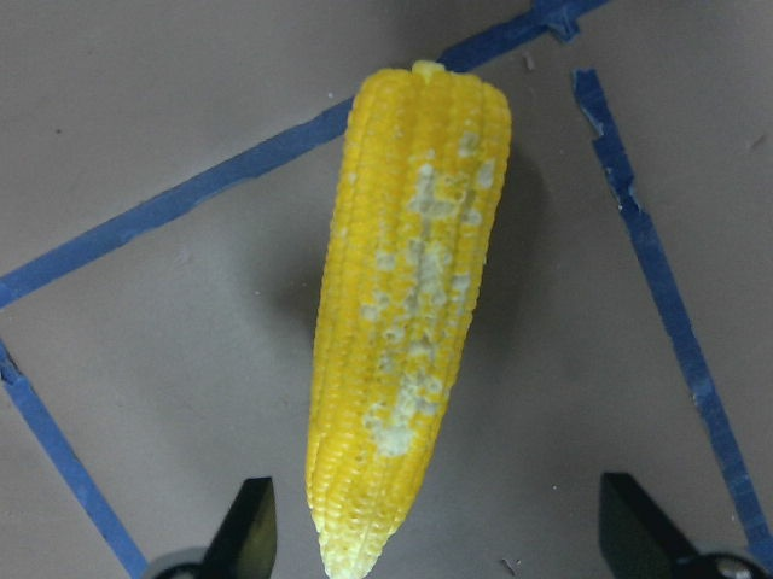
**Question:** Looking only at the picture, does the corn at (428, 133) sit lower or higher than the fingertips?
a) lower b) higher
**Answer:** b

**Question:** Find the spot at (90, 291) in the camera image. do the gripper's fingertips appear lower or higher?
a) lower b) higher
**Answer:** a

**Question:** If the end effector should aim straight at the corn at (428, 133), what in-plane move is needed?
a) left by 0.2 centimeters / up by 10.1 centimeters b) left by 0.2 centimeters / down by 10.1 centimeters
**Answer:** a

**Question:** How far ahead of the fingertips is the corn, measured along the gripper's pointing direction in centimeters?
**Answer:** 0.7 centimeters

